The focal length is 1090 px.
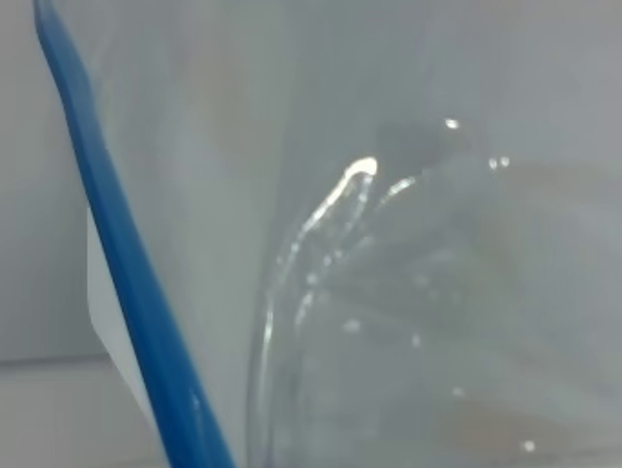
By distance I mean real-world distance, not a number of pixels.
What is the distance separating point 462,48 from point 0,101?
0.599m

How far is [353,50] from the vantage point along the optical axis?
1.309ft

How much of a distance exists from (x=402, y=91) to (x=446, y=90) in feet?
0.084

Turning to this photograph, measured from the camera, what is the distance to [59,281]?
3.127ft

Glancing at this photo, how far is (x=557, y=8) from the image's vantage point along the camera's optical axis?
29.6cm

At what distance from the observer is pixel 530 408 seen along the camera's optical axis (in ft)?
1.007

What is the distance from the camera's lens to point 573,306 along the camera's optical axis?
29.2 centimetres

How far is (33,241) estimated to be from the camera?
3.028 feet

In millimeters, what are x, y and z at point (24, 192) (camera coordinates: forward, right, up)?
(898, -237, 35)

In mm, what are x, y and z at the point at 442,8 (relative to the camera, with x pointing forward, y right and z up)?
(345, 40, 69)

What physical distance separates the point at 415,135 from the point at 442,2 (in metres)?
0.042

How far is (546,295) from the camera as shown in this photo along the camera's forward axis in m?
0.300

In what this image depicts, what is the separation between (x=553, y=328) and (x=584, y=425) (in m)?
0.026

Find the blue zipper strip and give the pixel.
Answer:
[122,248]

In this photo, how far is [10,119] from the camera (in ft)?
2.839
